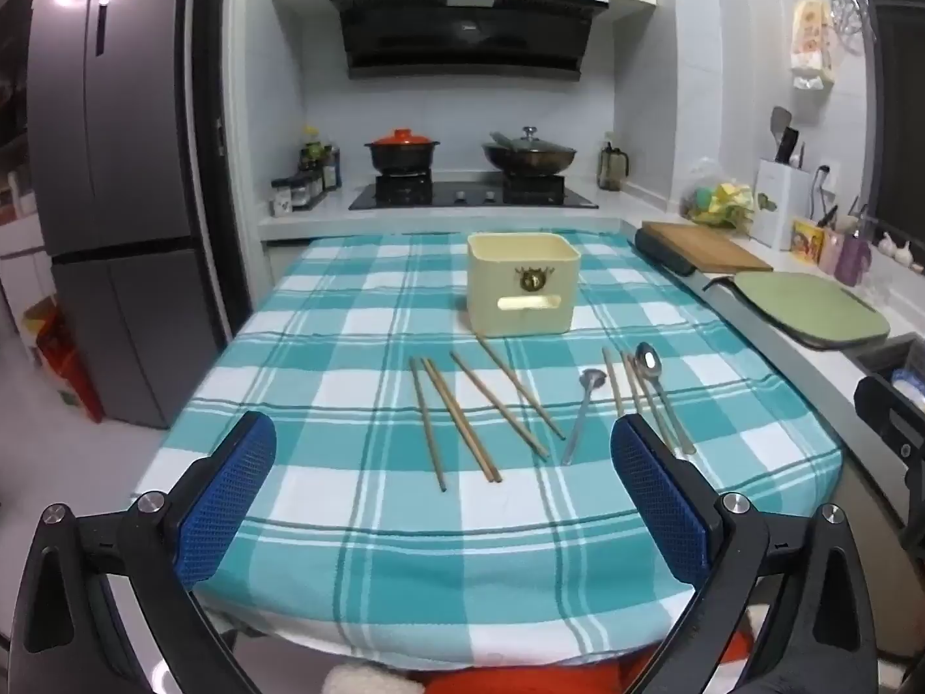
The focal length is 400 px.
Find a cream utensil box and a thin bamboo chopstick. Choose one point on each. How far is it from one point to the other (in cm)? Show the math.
Cream utensil box: pixel (522, 277), depth ≈ 56.2 cm
Thin bamboo chopstick: pixel (489, 351), depth ≈ 56.5 cm
Gap in the image plane ≈ 11.4 cm
Depth gap = 56.5 - 56.2 = 0.3 cm
Straight-line distance = sqrt(gap in the image plane^2 + depth gap^2) = sqrt(11.4^2 + 0.3^2) = 11.4 cm
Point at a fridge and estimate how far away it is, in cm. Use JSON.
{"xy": [113, 174], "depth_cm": 88.6}
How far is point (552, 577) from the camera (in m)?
0.258
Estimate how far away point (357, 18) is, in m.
1.091
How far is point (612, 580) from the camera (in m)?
0.247
